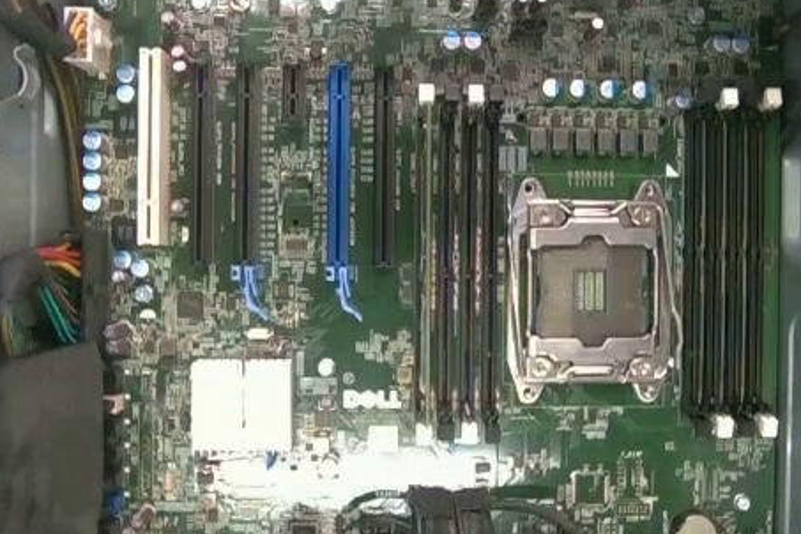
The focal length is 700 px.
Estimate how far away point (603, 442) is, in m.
0.33
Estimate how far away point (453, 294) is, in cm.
32.5
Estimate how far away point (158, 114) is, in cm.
30.8
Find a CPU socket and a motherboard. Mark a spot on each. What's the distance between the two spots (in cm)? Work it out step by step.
CPU socket: at (593, 315), depth ≈ 32.6 cm
Motherboard: at (444, 225), depth ≈ 32.5 cm
Gap across the image ≈ 8.1 cm
Depth gap = 32.6 - 32.5 = 0.1 cm
Distance = sqrt(gap across the image^2 + depth gap^2) = sqrt(8.1^2 + 0.1^2) = 8.1 cm
